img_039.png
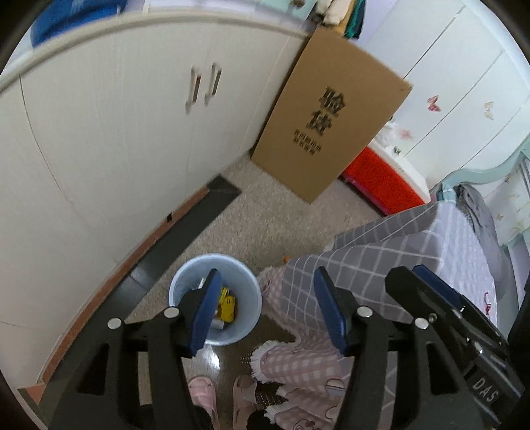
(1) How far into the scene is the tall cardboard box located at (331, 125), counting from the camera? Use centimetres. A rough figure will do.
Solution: 78 centimetres
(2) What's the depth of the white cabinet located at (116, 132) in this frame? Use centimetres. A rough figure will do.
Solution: 28 centimetres
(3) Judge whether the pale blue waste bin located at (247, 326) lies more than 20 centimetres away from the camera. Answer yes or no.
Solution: yes
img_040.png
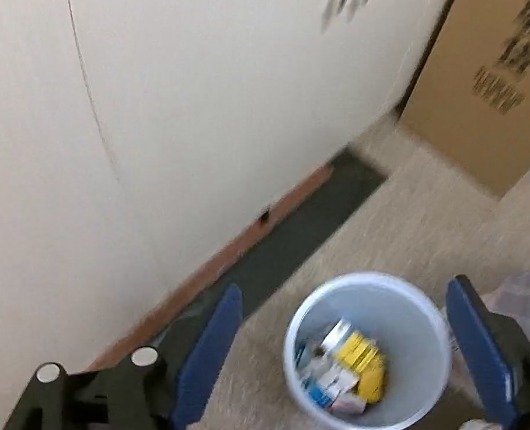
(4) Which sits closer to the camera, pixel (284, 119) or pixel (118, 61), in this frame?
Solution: pixel (118, 61)
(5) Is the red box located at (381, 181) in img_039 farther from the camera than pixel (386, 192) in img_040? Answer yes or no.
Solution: yes
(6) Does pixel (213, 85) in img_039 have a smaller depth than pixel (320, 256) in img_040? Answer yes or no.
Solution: yes
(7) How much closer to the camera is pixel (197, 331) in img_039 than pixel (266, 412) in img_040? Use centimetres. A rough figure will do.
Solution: 57 centimetres
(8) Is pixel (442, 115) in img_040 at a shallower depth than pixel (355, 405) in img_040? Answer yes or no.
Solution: no
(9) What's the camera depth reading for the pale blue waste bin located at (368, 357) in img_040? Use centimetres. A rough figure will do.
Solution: 60 centimetres
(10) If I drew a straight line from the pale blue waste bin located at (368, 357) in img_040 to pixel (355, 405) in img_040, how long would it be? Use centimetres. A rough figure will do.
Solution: 10 centimetres
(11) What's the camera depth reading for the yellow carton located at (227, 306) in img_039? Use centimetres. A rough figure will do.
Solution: 64 centimetres
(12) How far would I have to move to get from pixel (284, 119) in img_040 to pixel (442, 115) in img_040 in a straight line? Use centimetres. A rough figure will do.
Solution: 63 centimetres
